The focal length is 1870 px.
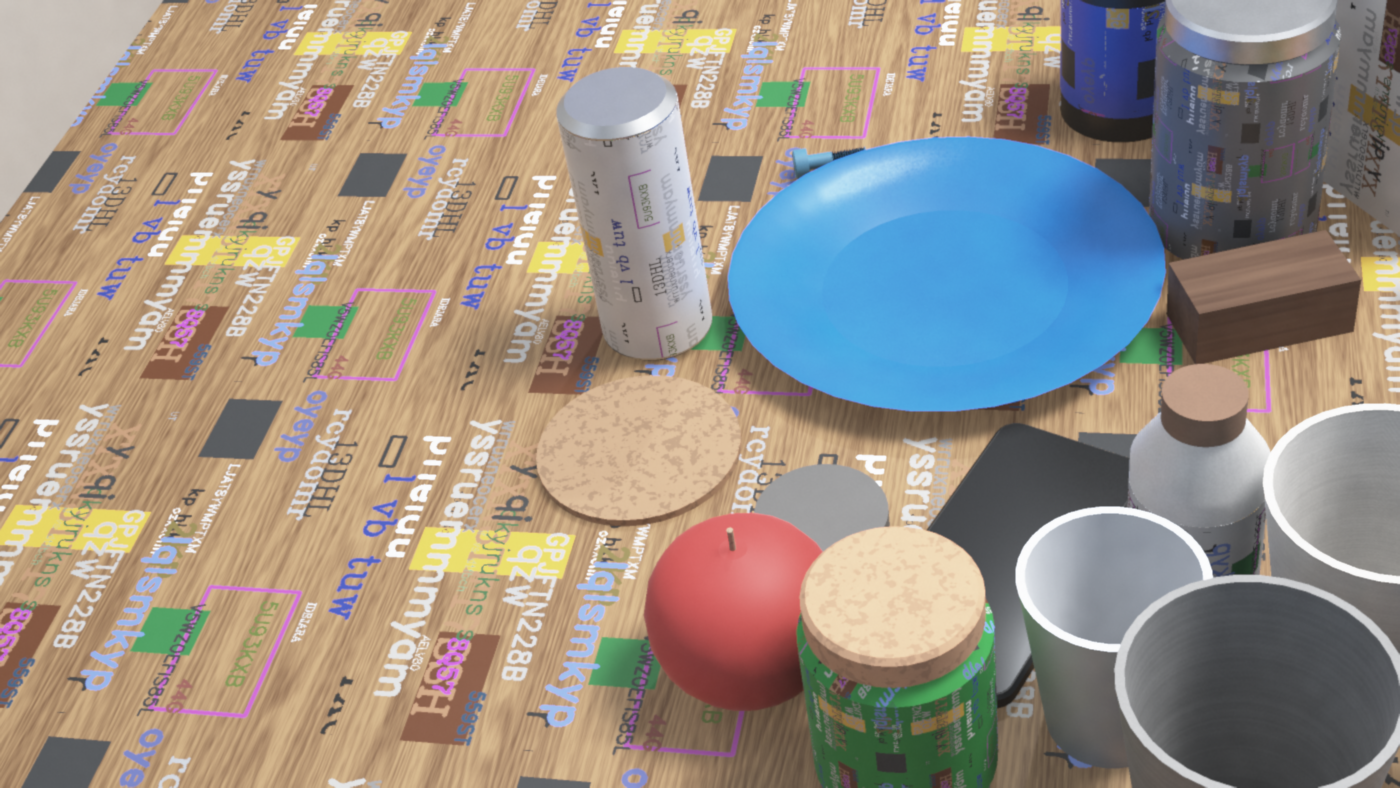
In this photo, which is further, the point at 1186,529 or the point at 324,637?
the point at 324,637

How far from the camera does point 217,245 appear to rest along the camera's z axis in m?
0.997

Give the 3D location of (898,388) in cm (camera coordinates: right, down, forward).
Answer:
(8.8, -0.2, 82.9)

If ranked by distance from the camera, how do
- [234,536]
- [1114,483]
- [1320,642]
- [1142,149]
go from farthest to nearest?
1. [1142,149]
2. [234,536]
3. [1114,483]
4. [1320,642]

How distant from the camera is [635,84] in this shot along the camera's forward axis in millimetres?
815

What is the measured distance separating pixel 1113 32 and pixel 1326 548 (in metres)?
0.324

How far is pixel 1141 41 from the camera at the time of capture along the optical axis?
36.29 inches

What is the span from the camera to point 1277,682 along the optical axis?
24.59 inches

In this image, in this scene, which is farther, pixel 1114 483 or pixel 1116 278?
pixel 1116 278

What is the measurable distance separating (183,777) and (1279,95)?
536 millimetres

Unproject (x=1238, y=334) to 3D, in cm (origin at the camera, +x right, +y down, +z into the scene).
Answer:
(23.8, -2.6, 82.7)

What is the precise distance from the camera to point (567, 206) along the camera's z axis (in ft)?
3.226

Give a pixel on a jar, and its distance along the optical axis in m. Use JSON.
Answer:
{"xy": [898, 663], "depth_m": 0.611}

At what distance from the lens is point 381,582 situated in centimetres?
80.0

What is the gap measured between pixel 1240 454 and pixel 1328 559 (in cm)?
6.4

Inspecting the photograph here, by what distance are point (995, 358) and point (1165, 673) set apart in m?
0.255

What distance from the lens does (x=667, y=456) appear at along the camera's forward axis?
82.9cm

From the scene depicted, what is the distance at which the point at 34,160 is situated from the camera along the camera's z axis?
1.070 meters
